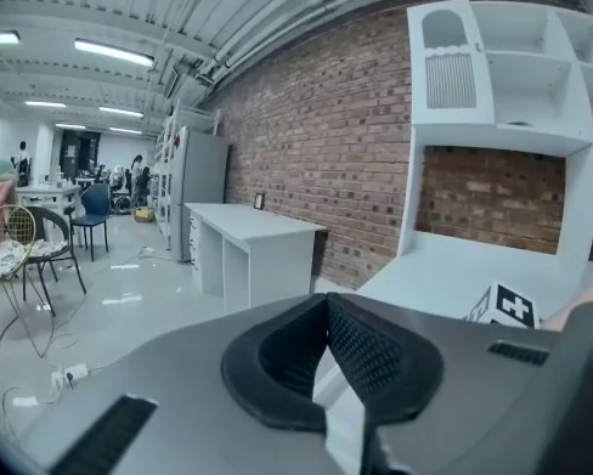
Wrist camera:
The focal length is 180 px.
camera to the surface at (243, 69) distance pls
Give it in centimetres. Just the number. 191.3
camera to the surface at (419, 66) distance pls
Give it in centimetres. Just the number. 42.1
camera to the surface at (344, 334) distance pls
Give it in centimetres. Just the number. 9.3
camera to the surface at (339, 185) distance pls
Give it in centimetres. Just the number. 113.5
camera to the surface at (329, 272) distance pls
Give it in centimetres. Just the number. 127.7
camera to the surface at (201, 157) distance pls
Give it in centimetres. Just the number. 188.6
